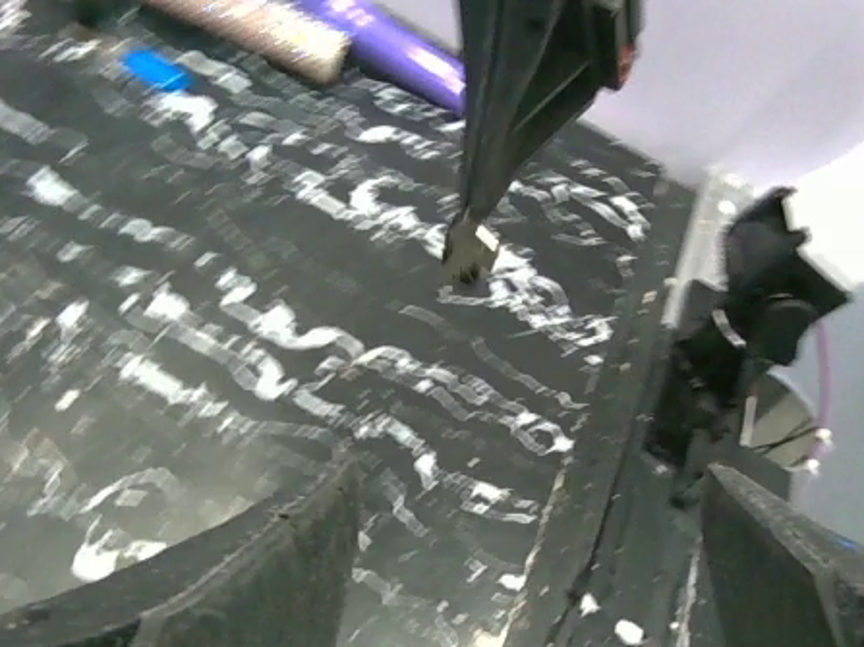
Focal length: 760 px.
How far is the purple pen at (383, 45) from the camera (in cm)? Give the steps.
True span ≈ 4.1 cm
Endpoints: (369, 67), (398, 26)
Span in the image = √((398 − 369)² + (67 − 26)²) = 50 px
Distance = focal length × true span ÷ span in the image = 760 × 4.1 ÷ 50 = 62.3 cm
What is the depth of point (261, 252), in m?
0.487
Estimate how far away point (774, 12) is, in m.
0.658
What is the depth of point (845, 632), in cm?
8.2
